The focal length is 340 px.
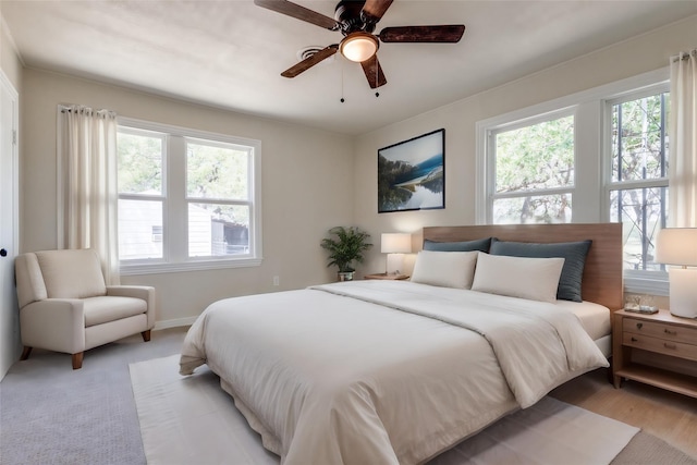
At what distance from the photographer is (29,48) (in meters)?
2.83

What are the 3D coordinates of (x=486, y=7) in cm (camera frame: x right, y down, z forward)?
(93, -152, 229)

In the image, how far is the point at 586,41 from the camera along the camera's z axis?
8.91 feet

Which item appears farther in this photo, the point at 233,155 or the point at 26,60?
the point at 233,155

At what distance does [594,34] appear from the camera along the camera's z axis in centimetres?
261

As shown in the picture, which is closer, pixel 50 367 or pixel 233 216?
pixel 50 367

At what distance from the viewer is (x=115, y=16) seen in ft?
7.85

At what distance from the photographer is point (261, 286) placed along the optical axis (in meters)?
4.62

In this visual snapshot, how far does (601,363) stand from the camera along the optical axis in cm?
210

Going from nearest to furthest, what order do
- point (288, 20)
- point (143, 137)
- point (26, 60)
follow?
point (288, 20), point (26, 60), point (143, 137)

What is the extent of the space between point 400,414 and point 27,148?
157 inches

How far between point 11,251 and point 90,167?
1.04 metres

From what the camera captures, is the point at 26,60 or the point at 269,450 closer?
the point at 269,450

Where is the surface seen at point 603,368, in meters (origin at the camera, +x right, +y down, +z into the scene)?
(1.98, 1.05, 2.63)

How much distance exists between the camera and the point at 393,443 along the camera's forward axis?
4.26ft

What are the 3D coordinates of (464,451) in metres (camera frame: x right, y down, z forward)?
(0.58, 1.09, 1.69)

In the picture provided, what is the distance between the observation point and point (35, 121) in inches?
127

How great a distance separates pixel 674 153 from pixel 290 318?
2.91 m

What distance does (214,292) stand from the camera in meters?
4.26

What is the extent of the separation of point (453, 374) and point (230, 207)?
3683 millimetres

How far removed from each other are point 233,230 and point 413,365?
3.58m

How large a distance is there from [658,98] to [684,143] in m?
0.51

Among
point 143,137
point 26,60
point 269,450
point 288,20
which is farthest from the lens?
point 143,137
